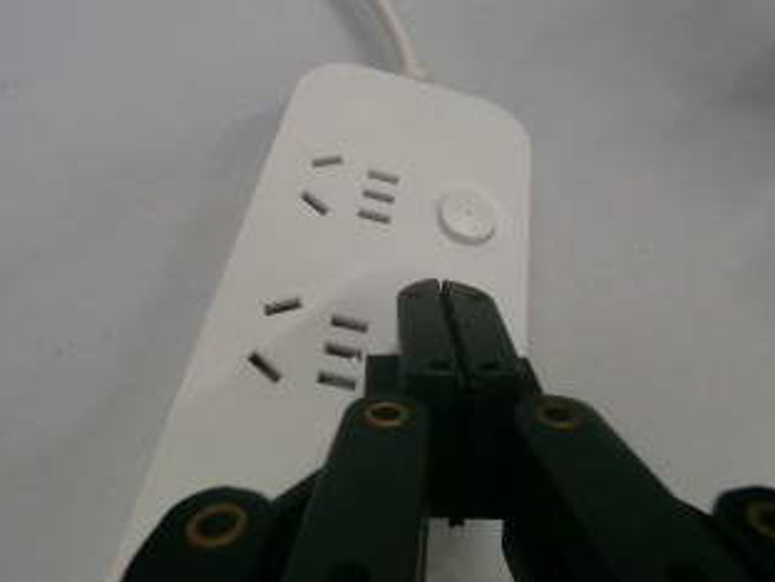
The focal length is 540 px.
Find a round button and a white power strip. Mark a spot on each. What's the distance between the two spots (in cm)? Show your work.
Round button: pixel (468, 215), depth ≈ 13.0 cm
White power strip: pixel (381, 249), depth ≈ 12.3 cm
Offset across the image ≈ 2.3 cm
Depth offset = 13.0 - 12.3 = 0.7 cm
Straight-line distance = √(offset across the image² + depth offset²) = √(2.3² + 0.7²) = 2.4 cm
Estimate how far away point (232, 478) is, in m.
0.09
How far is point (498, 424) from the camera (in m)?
0.08
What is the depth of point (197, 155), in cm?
16.5
